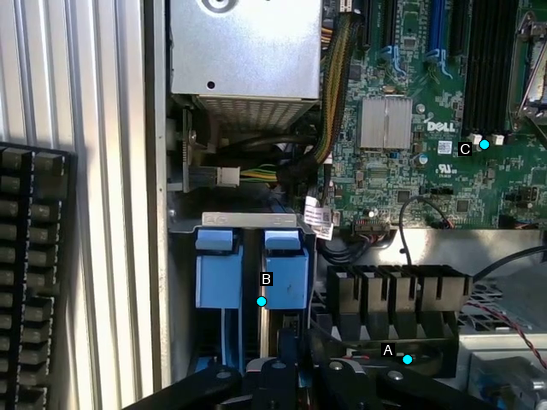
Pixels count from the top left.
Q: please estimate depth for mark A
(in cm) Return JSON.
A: {"value_cm": 22.8}
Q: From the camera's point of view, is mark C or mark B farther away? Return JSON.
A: {"value": "mark C"}
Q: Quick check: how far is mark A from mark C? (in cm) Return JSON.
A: {"value_cm": 19.7}
